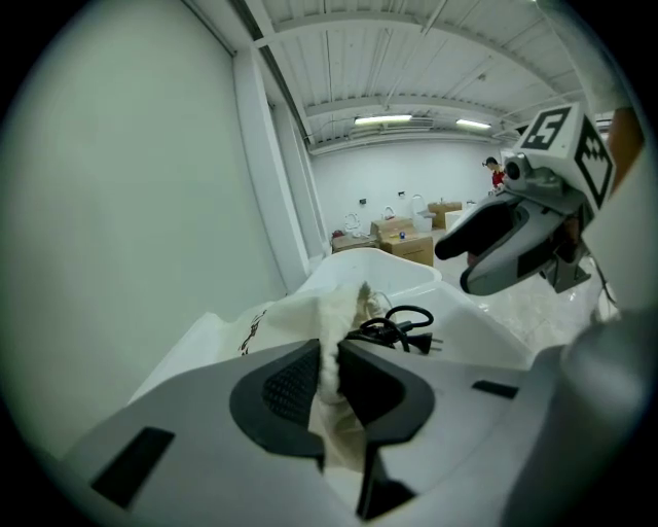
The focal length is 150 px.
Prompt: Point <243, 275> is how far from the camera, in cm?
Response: 64.9

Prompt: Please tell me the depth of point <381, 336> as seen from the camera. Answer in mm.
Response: 166

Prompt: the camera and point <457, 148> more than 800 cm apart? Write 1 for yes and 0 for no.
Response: 0

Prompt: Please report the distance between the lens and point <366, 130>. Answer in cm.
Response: 330.3

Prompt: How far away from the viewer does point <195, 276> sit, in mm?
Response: 391

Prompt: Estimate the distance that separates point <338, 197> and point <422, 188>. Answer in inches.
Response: 103.0

